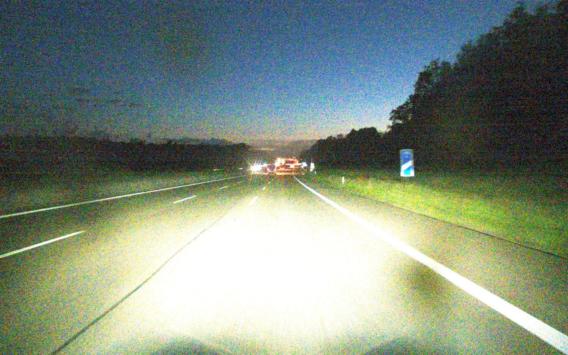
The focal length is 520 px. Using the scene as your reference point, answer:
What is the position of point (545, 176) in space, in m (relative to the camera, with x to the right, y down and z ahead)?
(10.18, -0.04, 20.08)

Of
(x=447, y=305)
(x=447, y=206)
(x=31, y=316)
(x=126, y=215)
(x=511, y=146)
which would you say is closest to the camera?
(x=31, y=316)

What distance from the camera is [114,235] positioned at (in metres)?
12.0

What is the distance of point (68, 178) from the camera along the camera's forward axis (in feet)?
80.3

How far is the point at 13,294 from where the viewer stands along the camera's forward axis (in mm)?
6287

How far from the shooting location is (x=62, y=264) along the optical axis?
827 cm

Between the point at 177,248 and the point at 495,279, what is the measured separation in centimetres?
571

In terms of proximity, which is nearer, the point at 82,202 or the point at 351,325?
the point at 351,325

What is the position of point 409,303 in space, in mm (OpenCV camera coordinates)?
(1472, 1411, 6096)

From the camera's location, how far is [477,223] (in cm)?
1506

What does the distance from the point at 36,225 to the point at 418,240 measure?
32.0 ft

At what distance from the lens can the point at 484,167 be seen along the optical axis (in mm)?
25910

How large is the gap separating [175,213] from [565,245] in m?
12.1

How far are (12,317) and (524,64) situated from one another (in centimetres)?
5895

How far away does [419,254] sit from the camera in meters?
9.83

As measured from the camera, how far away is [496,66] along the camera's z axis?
60106 millimetres

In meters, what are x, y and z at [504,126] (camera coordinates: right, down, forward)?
(14.19, -3.13, 33.26)

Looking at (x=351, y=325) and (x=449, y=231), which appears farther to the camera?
(x=449, y=231)

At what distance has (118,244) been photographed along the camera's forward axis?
34.6 ft

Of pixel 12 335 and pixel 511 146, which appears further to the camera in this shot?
pixel 511 146

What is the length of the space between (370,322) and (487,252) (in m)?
5.66

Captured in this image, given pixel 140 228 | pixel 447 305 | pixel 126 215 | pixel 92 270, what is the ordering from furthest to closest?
1. pixel 126 215
2. pixel 140 228
3. pixel 92 270
4. pixel 447 305

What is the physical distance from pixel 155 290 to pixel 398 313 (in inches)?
117
